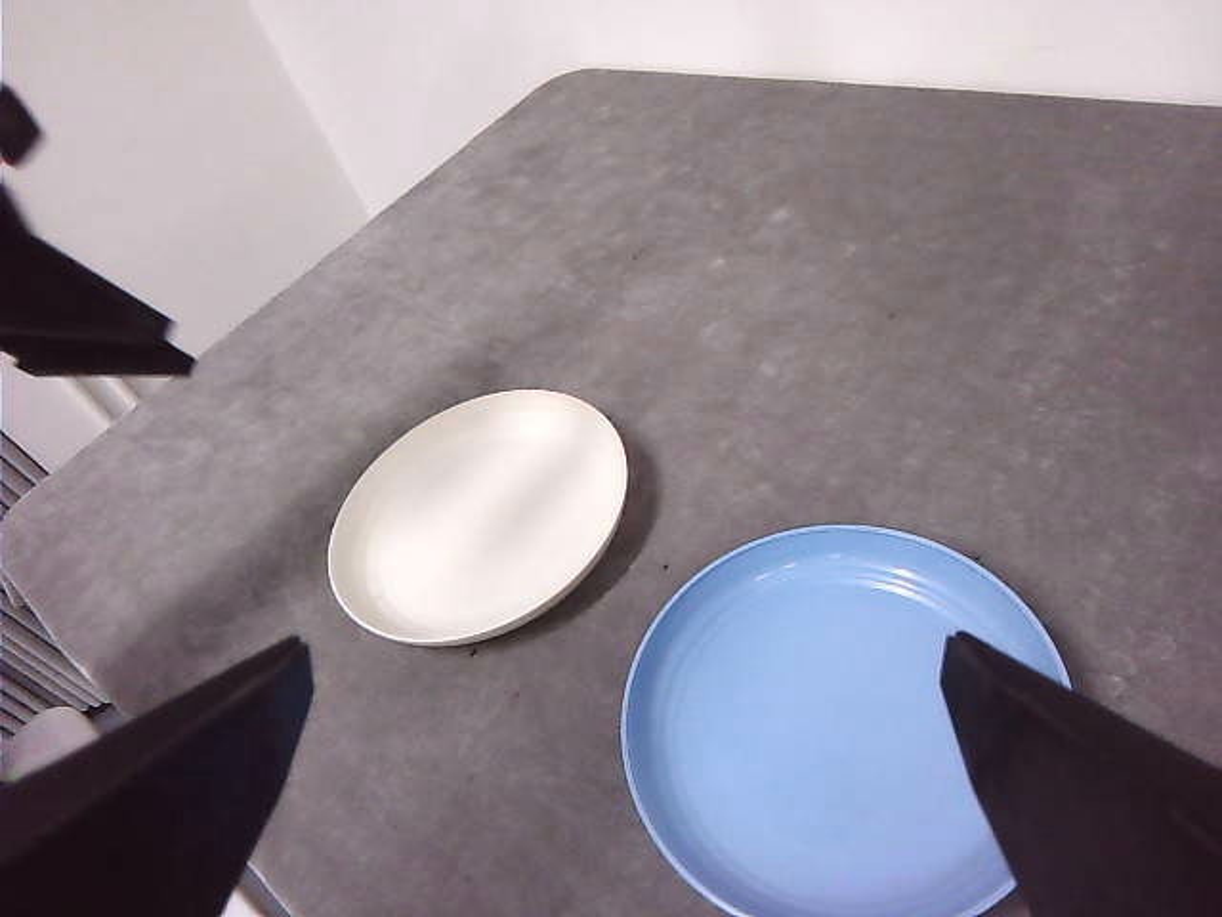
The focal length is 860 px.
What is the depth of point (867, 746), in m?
0.396
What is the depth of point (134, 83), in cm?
121.5
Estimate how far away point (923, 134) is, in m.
0.722
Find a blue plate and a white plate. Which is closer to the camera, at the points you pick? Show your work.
Blue plate: pixel (841, 717), depth ≈ 40.7 cm
White plate: pixel (480, 518), depth ≈ 56.3 cm
Compare the depths: 40.7 < 56.3
Closer: blue plate
